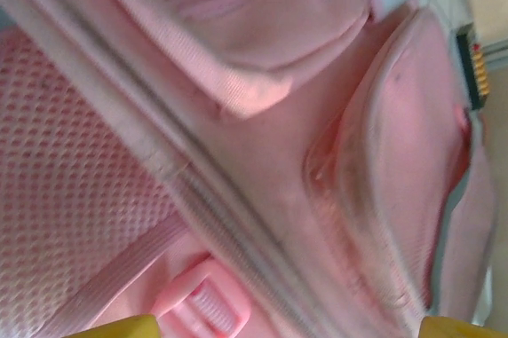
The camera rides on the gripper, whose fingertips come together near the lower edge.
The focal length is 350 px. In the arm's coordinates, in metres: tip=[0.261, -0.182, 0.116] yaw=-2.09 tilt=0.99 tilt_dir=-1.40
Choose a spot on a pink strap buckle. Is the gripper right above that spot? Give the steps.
Pink strap buckle: pixel (200, 314)
Going straight down, the gripper lands at: (175, 307)
Error right in the image ≈ 0.010 m
Error up in the image ≈ -0.003 m
Image right, in the arm's axes = (cos(yaw), sin(yaw)) = (cos(-2.09), sin(-2.09)) = (-0.496, -0.868)
Image up, in the arm's axes = (-sin(yaw), cos(yaw)) = (0.868, -0.496)
Move = error right × image right + error up × image up = 0.010 × (-0.496, -0.868) + (-0.003) × (0.868, -0.496) = (-0.008, -0.007) m
Goal = tip + move = (0.261, -0.182) + (-0.008, -0.007) = (0.253, -0.189) m
Distance to move = √((-0.008)² + (-0.007)²) = 0.011 m
Lined up (within 0.02 m)? 0.011 < 0.02, so yes
